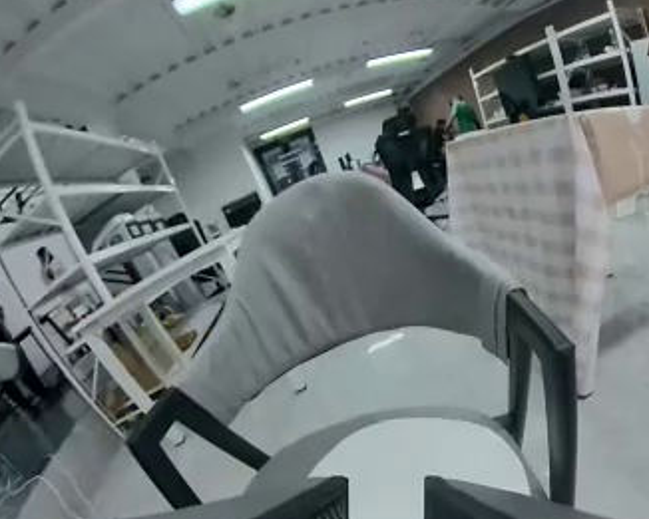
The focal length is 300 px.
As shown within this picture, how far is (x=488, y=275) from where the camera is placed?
0.305 m

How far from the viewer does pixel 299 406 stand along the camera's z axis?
127.6 centimetres

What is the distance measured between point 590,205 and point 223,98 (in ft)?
18.276

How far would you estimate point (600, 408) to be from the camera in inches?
22.84

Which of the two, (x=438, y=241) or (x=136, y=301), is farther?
(x=136, y=301)

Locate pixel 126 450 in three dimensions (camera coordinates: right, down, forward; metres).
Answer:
(-1.304, 1.094, 1.540)

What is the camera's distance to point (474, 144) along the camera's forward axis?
2.707ft

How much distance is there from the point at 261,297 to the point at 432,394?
2.667ft

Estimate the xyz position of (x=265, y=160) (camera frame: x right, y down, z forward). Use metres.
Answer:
(-1.199, -2.012, 6.266)

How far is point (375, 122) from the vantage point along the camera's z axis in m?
6.654

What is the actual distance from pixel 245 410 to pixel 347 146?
6221 mm

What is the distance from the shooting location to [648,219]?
154.2 centimetres

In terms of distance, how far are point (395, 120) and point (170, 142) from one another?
448.7 cm

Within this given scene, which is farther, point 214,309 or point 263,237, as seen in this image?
point 214,309

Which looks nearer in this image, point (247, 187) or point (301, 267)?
point (301, 267)

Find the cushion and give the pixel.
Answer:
(411,476)

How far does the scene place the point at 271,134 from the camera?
242.60 inches

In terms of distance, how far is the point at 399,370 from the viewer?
120.8 centimetres
